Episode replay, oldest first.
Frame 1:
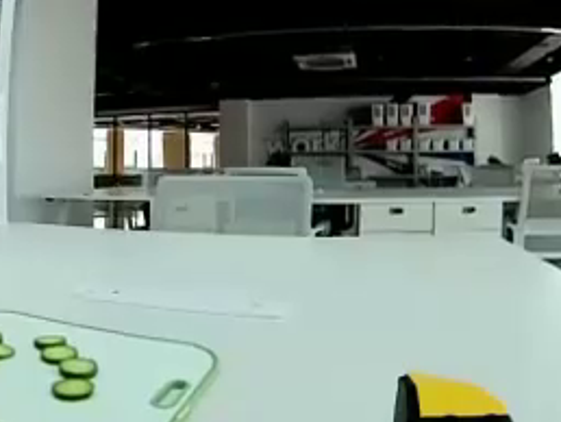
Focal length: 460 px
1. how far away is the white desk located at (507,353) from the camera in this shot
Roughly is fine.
389 mm.
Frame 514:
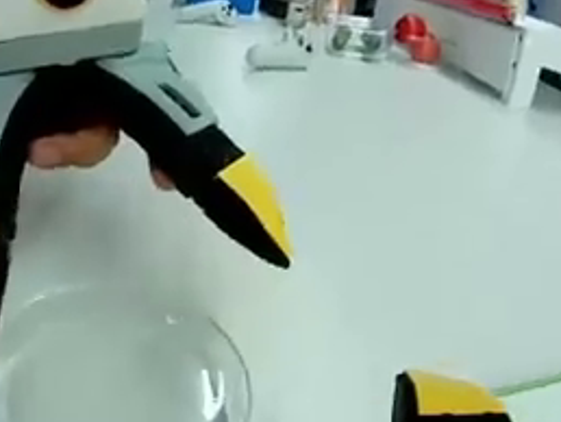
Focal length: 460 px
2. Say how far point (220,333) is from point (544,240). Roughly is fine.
287 mm.
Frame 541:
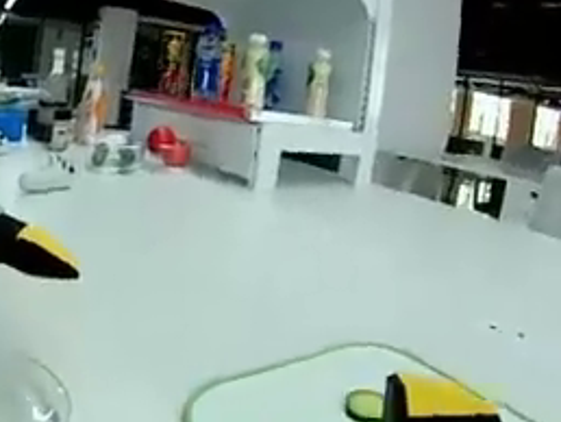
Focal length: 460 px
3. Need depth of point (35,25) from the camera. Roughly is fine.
5326 mm.
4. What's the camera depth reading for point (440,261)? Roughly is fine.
645 mm.
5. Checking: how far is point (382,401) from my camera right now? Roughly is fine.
288 mm.
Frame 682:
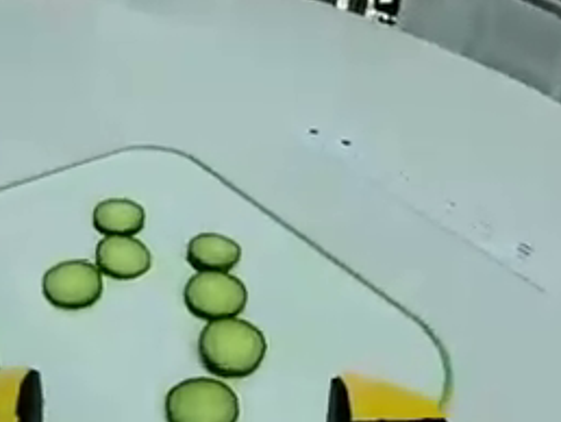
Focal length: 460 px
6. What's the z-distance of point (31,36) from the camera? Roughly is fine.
536 mm.
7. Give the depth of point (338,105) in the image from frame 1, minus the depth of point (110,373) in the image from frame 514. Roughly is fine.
5915 mm.
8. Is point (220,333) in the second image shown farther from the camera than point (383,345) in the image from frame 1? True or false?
False.
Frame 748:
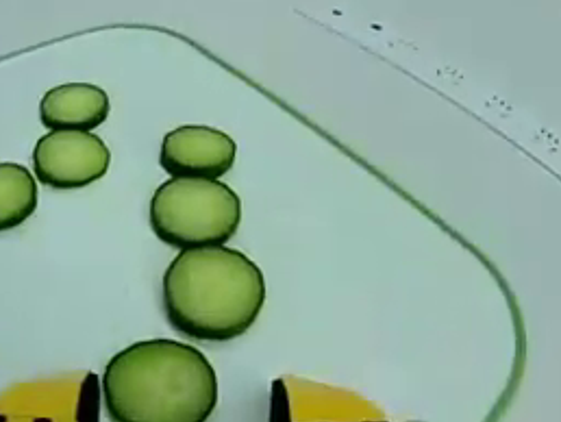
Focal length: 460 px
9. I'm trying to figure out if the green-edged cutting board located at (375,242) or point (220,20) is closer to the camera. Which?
The green-edged cutting board located at (375,242).
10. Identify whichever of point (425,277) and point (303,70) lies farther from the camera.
Point (303,70).
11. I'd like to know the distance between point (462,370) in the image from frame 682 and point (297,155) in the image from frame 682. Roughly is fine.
230 mm.
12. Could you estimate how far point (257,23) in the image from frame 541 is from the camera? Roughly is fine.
1383 mm.
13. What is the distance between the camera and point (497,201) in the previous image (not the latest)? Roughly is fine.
407 mm.
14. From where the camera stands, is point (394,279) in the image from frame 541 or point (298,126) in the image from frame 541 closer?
Point (394,279) in the image from frame 541.
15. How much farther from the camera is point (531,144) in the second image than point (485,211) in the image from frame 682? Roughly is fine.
190 mm.
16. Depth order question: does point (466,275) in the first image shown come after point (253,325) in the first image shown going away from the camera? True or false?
True.
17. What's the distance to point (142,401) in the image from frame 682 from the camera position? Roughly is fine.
188 mm.
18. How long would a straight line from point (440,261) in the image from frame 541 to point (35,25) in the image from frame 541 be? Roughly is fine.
6460 mm.
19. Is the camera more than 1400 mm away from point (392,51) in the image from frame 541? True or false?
True.
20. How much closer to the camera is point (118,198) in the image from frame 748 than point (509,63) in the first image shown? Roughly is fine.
5456 mm.
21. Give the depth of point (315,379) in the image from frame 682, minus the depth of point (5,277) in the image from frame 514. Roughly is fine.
79 mm.
